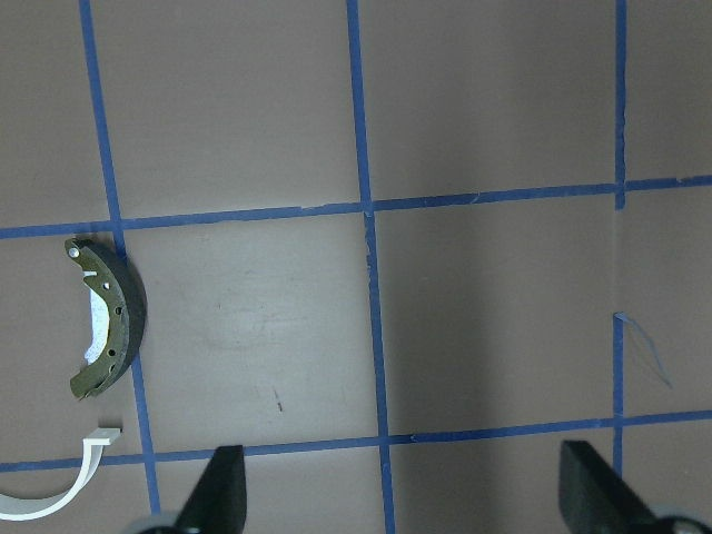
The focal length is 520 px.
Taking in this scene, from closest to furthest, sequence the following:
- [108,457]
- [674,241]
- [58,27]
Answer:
1. [58,27]
2. [674,241]
3. [108,457]

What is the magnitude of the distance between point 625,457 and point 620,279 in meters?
0.196

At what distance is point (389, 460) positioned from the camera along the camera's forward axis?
1.796 feet

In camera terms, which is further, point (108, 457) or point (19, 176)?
point (108, 457)

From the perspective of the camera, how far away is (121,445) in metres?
0.539

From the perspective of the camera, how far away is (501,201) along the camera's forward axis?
1.628 ft

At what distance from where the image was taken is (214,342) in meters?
0.519

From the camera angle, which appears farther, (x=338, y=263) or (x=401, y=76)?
(x=338, y=263)

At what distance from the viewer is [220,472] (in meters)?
0.124

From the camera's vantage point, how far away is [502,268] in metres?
0.509

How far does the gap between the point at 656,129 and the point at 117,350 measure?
54.7 centimetres

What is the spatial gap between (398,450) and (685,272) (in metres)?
0.340

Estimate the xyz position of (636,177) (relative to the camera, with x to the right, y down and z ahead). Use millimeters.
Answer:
(259, -85, 494)

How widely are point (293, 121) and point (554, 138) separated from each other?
24.3 cm

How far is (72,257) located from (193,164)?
5.49 inches

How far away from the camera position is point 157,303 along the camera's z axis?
510 mm

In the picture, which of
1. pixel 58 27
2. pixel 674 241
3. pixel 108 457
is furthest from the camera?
pixel 108 457

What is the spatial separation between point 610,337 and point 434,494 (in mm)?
246

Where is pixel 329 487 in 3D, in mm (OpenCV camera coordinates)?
(-37, 234, 552)

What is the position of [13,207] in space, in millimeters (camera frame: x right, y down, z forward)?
(-331, -56, 489)

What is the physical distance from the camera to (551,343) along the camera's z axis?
526mm

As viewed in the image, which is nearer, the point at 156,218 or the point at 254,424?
the point at 156,218

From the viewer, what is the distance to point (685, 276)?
1.691 ft
